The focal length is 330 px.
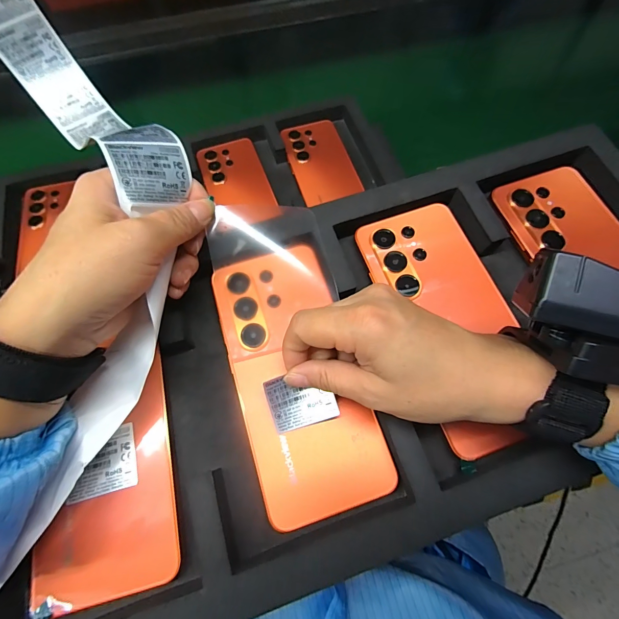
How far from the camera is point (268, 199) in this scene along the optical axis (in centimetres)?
41.4

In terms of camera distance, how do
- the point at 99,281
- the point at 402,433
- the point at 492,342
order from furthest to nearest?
the point at 402,433 → the point at 492,342 → the point at 99,281

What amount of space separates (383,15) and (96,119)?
172.3 centimetres

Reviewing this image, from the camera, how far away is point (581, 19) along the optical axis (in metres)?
1.251

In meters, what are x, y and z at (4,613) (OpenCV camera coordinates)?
(-0.151, 0.151, 0.165)

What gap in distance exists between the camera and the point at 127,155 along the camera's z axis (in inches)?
6.89

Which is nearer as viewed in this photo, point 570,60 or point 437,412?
point 437,412

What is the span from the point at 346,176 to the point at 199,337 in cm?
30.3

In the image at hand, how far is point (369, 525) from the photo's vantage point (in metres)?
0.176

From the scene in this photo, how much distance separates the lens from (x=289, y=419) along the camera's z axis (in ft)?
0.661

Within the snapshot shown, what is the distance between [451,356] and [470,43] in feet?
6.109

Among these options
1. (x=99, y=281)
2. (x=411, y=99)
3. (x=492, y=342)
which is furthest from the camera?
(x=411, y=99)

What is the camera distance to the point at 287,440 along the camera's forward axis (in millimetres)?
200

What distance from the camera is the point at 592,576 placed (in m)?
0.905

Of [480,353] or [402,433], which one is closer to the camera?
[480,353]

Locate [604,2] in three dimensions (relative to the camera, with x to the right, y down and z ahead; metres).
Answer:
(1.054, -1.094, 1.185)

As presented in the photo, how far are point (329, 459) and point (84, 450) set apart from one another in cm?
13.5

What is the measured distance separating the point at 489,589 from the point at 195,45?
0.851m

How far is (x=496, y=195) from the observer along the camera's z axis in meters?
0.260

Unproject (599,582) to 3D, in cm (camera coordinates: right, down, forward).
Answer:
(78.7, 74.1, 90.1)

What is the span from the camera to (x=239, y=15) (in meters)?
0.643

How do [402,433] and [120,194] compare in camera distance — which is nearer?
[120,194]
